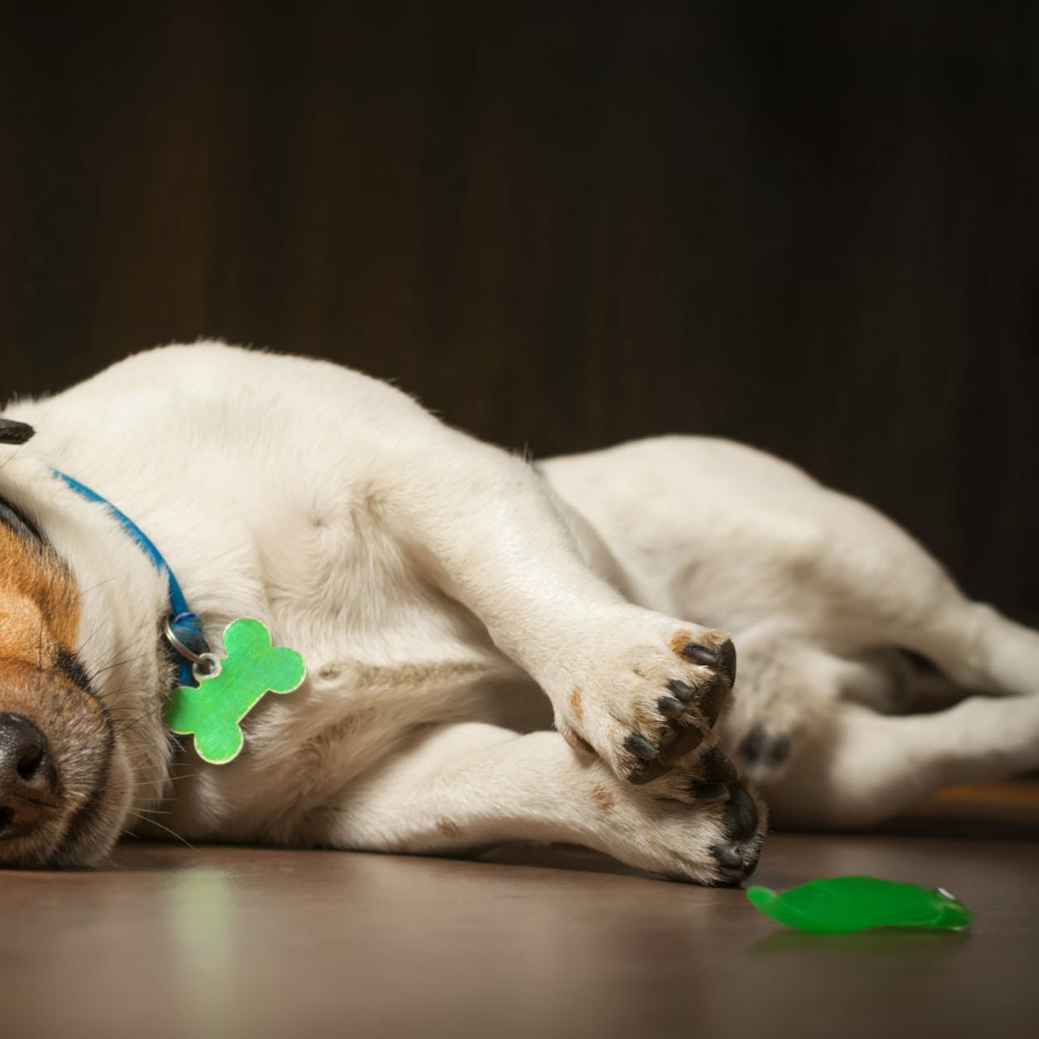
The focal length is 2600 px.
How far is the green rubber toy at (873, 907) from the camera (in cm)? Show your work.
Endpoints: (754, 905), (963, 905)
Real size ≈ 4.2 cm
Size in the image = 963 − 754 = 209 px
Distance from the camera = focal length × real size ÷ size in the image = 2600 × 4.2 ÷ 209 = 52.2 cm
